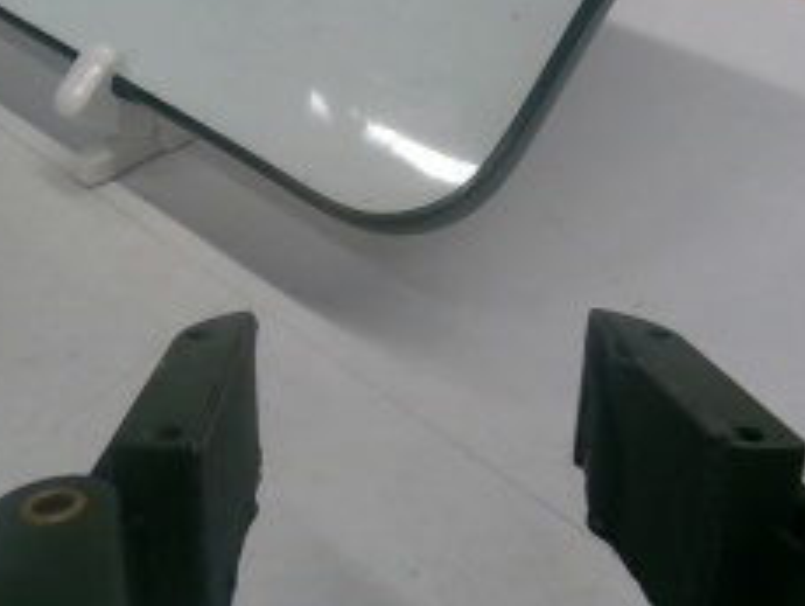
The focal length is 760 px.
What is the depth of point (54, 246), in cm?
21.0
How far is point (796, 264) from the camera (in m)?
0.221
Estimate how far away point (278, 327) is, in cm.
19.5
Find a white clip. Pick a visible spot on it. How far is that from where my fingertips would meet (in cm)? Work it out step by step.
Where the fingertips would meet: pixel (412, 373), depth: about 11.2 cm
White clip: pixel (138, 134), depth: about 22.7 cm
Forward = object depth - fingertip depth = 22.7 - 11.2 = 11.5 cm
Right of the fingertips: about -7.3 cm
Down from the fingertips: about -6.4 cm
Total distance = sqrt(forward^2 + right^2 + down^2) = sqrt(11.5^2 + (-7.3)^2 + (-6.4)^2) = 15.0 cm
